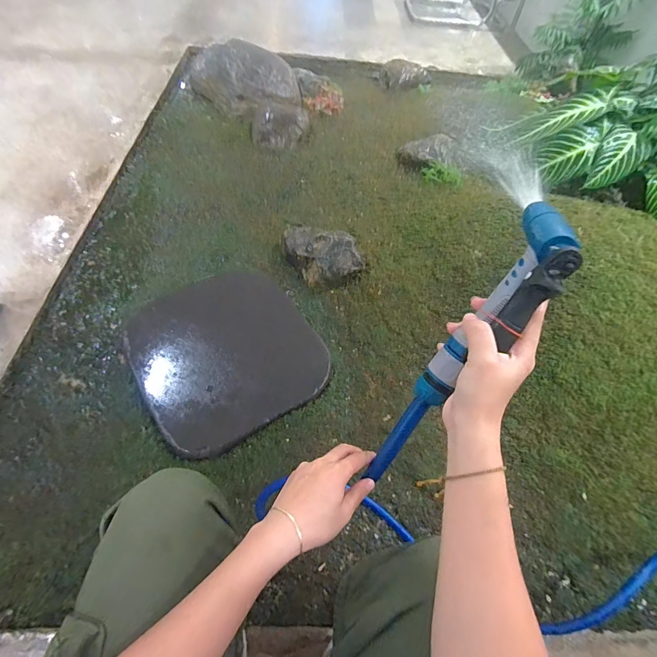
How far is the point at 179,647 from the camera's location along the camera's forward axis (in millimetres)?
265

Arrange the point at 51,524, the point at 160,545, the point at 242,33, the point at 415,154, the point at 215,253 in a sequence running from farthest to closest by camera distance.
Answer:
the point at 242,33
the point at 415,154
the point at 215,253
the point at 51,524
the point at 160,545

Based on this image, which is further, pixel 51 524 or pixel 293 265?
pixel 293 265

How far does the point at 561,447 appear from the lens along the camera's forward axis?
766 mm

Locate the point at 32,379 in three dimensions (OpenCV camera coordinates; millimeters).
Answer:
(-702, 121, 832)

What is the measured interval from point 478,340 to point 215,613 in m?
0.30

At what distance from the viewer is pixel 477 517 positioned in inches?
10.22

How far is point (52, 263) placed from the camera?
3.279ft

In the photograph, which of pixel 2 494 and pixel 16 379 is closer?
pixel 2 494

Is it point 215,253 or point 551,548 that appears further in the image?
point 215,253

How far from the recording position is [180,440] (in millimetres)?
755

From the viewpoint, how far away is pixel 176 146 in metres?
1.35

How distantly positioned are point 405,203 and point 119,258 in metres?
0.91

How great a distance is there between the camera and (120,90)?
1.54 metres

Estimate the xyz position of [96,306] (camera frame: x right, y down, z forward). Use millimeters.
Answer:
(-634, -60, 959)

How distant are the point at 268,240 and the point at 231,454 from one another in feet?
2.12

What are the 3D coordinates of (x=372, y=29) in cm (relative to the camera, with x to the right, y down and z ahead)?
(26.1, -176.5, 206.5)

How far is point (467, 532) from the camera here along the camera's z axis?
0.859ft

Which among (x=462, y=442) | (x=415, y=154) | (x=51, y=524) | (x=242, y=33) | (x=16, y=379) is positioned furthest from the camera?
(x=242, y=33)

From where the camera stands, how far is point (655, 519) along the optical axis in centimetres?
73.1

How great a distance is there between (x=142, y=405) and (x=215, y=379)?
0.17 metres

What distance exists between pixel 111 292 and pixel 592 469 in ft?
4.17

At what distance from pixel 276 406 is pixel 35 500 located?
1.696ft
